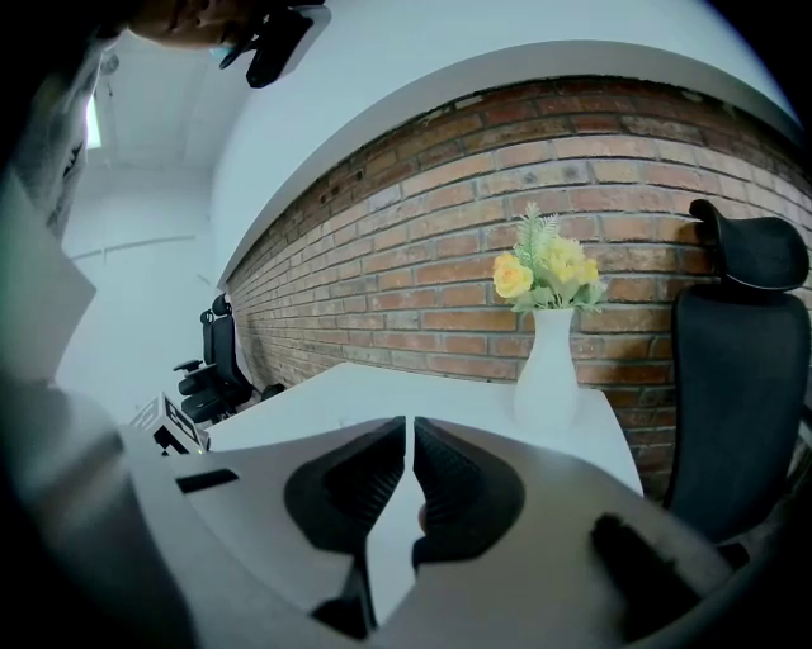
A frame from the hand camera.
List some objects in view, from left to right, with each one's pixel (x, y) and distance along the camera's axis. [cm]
white vase: [546, 389]; 24.2 cm
yellow flower bouquet: [546, 269]; 20.0 cm

